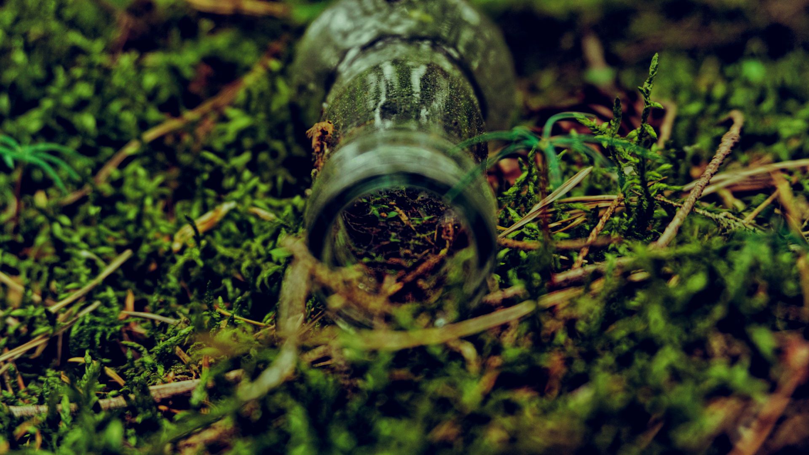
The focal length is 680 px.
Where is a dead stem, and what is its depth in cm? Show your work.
Location: (455, 328)
Endpoints: (345, 344), (582, 292)
Size in the image = √((582 − 345)² + (344 − 292)²) = 243 px
Physical size ≈ 3.8 cm
Distance from the camera = focal length × physical size ÷ size in the image = 680 × 3.8 ÷ 243 = 10.6 cm
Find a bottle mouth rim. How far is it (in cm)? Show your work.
Location: (396, 181)
Endpoints: (309, 206), (492, 220)
Size in the image = √((492 − 309)² + (220 − 206)²) = 184 px
Physical size ≈ 2.7 cm
Distance from the camera = focal length × physical size ÷ size in the image = 680 × 2.7 ÷ 184 = 10.0 cm
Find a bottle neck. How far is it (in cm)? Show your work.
Location: (404, 95)
Endpoints: (332, 86), (479, 103)
Size in the image = √((479 − 332)² + (103 − 86)²) = 148 px
Physical size ≈ 2.7 cm
Distance from the camera = focal length × physical size ÷ size in the image = 680 × 2.7 ÷ 148 = 12.4 cm
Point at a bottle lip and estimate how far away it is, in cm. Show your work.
Location: (400, 173)
Endpoints: (315, 180), (494, 194)
Size in the image = √((494 − 315)² + (194 − 180)²) = 180 px
Physical size ≈ 2.7 cm
Distance from the camera = focal length × physical size ÷ size in the image = 680 × 2.7 ÷ 180 = 10.2 cm
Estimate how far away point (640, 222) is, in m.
0.119
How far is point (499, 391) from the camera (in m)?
0.104
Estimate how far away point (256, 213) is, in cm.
14.0
